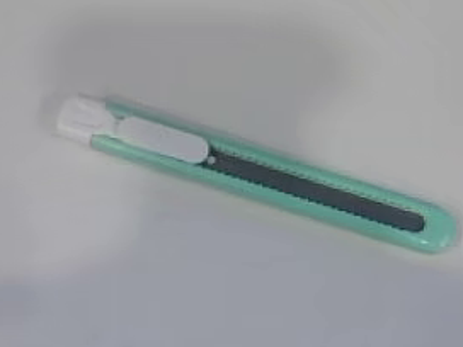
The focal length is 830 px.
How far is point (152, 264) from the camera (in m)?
0.259
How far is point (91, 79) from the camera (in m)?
0.276
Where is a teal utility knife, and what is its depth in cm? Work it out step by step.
Location: (137, 135)
Opposite edges: (60, 109), (455, 239)
Apparent size = sqrt((455 - 60)^2 + (239 - 109)^2) = 416 px
Real size ≈ 12.9 cm
Distance = focal length * real size / apparent size = 830 * 12.9 / 416 = 25.7 cm
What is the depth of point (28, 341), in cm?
25.2
